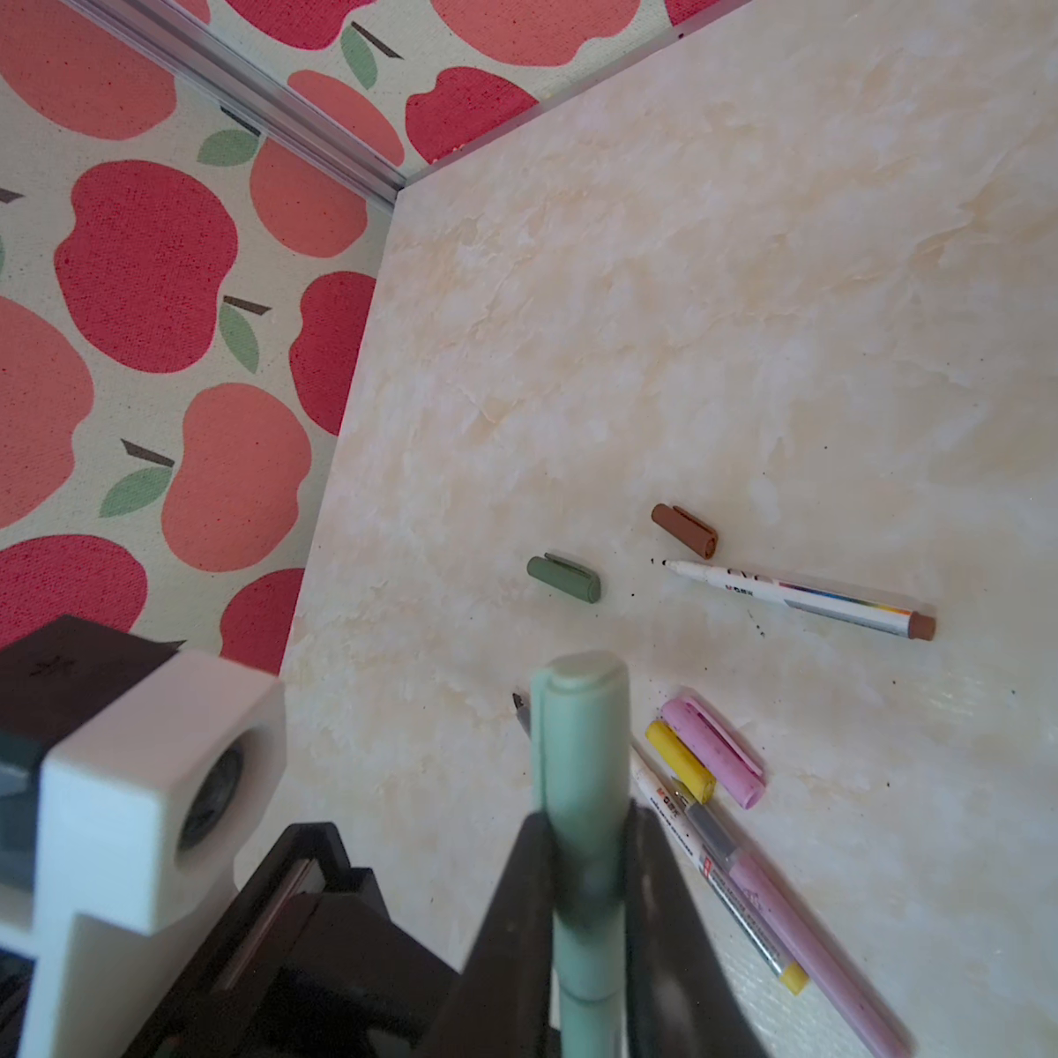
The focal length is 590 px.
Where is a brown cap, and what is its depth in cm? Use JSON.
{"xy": [684, 531], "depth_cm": 31.4}
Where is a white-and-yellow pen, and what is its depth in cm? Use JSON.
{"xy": [743, 912], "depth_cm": 25.2}
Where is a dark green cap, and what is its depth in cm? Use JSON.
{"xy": [562, 579], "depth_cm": 36.2}
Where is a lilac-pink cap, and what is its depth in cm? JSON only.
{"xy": [715, 752], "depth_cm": 27.6}
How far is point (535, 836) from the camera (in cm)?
8.3
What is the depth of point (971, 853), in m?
0.214
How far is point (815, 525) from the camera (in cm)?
27.7
